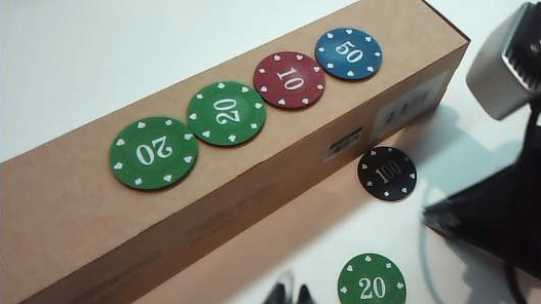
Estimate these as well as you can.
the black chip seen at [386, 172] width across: 3.8 cm
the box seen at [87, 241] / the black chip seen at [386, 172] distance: 17.6 cm
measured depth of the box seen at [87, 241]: 19.3 cm
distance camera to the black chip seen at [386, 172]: 30.4 cm
